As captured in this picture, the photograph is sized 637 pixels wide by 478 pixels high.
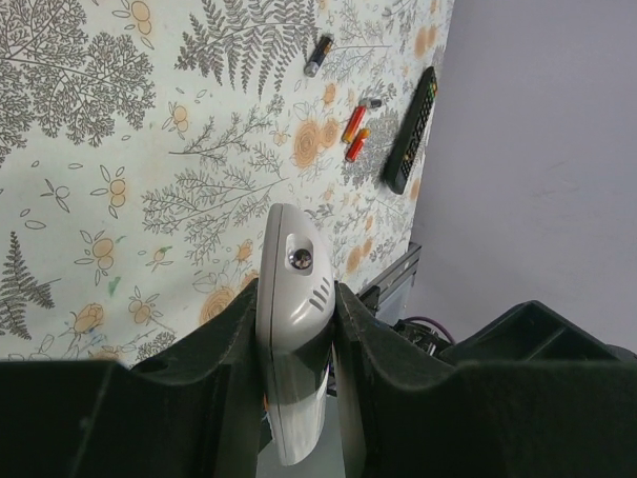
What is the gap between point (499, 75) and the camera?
657 mm

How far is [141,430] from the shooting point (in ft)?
0.138

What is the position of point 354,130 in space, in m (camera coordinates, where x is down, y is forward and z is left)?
(-0.116, 0.441, -0.038)

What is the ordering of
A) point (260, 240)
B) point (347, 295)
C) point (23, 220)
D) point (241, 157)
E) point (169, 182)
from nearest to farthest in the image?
1. point (347, 295)
2. point (23, 220)
3. point (169, 182)
4. point (241, 157)
5. point (260, 240)

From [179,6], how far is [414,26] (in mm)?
375

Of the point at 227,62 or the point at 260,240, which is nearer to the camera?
the point at 227,62

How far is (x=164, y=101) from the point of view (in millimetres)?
244

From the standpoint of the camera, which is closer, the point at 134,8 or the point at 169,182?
the point at 134,8

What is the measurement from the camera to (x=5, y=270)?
0.193 meters

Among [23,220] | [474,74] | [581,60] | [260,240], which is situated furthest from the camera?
[474,74]

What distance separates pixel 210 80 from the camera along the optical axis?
269mm

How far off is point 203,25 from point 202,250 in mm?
152

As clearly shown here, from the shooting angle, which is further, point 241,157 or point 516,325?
point 241,157

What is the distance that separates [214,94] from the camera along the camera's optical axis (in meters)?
0.276

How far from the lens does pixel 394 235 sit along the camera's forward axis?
684 millimetres

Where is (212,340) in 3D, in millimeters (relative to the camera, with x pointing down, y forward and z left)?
(22, 88, 23)

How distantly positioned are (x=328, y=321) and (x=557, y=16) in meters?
0.687

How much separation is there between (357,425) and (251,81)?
0.914ft

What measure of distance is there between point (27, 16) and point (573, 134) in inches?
27.13

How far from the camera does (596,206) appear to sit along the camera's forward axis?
642 millimetres

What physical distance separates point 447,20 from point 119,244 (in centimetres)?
58.7

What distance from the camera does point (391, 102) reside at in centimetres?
52.5

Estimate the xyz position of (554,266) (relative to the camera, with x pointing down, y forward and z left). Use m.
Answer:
(0.047, 0.698, -0.395)
